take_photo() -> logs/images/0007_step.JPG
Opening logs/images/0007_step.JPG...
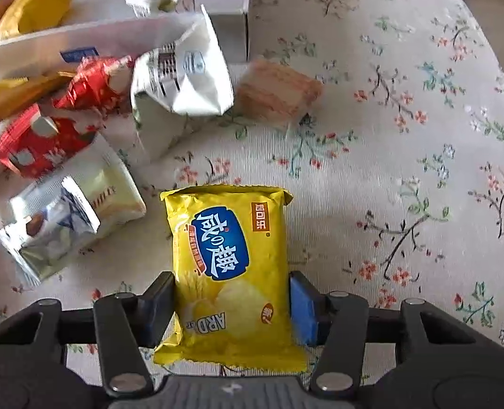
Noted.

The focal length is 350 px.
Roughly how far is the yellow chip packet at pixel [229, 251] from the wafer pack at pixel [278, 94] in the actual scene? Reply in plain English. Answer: Close to 11.0 centimeters.
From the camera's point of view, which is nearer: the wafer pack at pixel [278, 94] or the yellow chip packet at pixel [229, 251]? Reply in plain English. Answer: It looks like the yellow chip packet is nearer.
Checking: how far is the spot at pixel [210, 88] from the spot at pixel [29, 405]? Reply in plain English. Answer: roughly 15.9 centimeters
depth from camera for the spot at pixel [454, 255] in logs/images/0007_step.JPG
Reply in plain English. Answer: Roughly 18.1 centimeters.
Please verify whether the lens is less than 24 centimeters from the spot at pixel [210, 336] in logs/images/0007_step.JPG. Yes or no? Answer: Yes
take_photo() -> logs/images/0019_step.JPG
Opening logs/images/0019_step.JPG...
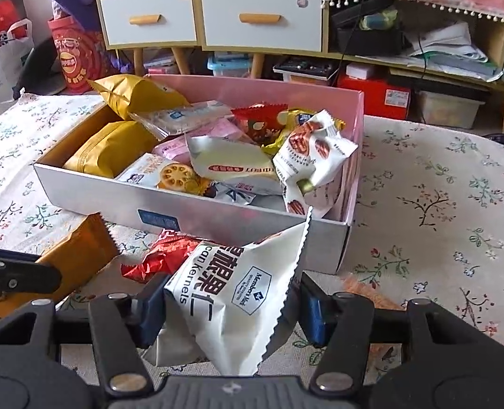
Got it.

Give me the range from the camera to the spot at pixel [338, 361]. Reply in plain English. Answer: That's 6.4 centimeters.
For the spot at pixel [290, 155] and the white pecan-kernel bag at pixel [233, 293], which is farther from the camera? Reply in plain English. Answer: The spot at pixel [290, 155], I'd say.
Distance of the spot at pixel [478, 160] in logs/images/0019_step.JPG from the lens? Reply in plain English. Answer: It's roughly 32.0 centimeters from the lens.
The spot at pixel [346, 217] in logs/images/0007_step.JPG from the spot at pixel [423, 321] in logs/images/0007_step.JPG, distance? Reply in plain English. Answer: ~11.4 centimeters
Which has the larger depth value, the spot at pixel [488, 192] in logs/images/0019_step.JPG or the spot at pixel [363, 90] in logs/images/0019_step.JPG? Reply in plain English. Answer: I think the spot at pixel [363, 90] in logs/images/0019_step.JPG.
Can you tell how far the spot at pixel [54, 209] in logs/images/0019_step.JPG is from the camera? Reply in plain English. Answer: 28.7 centimeters.
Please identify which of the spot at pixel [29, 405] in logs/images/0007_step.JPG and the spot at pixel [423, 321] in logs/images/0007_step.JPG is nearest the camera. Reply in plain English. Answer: The spot at pixel [29, 405] in logs/images/0007_step.JPG.
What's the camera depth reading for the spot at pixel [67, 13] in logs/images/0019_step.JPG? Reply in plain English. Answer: It's about 106.2 centimeters away.
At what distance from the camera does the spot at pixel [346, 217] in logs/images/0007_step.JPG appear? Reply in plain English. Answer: That's 19.2 centimeters.
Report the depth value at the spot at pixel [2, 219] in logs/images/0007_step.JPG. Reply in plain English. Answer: It's roughly 18.4 centimeters from the lens.
